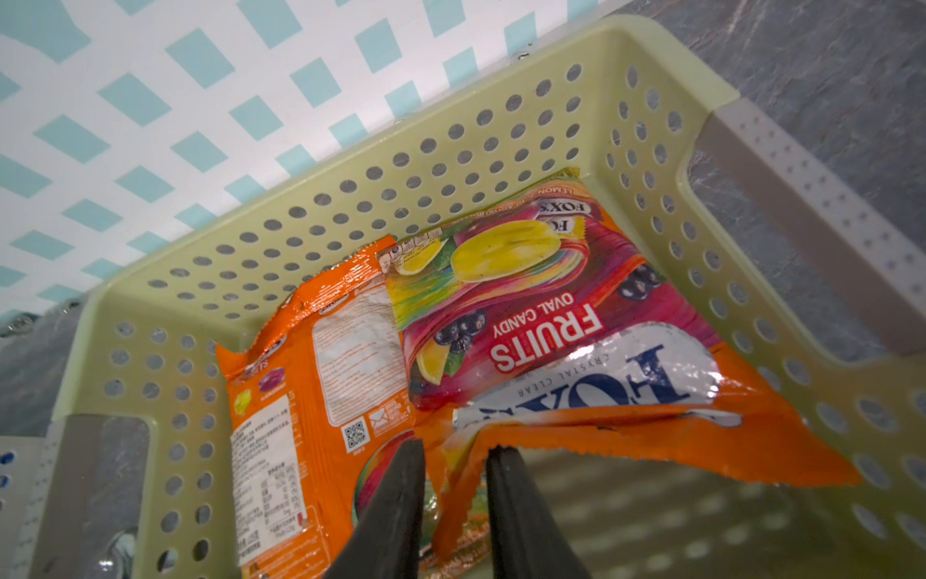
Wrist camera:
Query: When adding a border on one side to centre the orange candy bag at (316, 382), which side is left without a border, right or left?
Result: right
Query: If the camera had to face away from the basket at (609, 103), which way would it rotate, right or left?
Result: left
